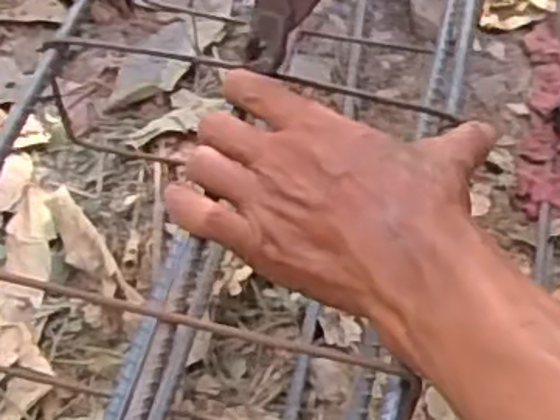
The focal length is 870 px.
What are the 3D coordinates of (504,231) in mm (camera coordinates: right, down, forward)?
(194, 19, 775)

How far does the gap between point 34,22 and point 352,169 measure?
0.58m

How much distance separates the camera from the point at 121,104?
825 millimetres

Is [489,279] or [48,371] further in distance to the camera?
[48,371]

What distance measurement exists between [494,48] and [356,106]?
17.4cm

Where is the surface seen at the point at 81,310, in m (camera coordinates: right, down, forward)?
(-0.157, 0.080, 0.680)

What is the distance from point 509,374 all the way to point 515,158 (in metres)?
0.54

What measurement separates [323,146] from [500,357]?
141 mm

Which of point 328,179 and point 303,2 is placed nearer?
point 328,179

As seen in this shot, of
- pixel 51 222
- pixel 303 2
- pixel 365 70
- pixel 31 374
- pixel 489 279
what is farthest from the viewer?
pixel 365 70

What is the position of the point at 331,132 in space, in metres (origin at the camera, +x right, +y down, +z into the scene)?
(0.024, -0.037, 0.419)

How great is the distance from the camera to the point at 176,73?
0.83m

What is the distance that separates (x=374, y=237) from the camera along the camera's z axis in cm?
38.8

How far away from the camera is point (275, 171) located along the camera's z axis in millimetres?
423

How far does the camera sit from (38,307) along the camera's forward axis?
678mm

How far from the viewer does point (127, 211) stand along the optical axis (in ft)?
2.46

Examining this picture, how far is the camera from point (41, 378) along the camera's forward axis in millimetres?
634

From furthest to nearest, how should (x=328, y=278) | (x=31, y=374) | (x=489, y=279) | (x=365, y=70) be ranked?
(x=365, y=70), (x=31, y=374), (x=328, y=278), (x=489, y=279)

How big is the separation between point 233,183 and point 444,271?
121 mm

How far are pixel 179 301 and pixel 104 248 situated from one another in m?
0.31

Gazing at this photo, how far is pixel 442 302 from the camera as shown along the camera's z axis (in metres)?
0.35

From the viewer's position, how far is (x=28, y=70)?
84.7 cm
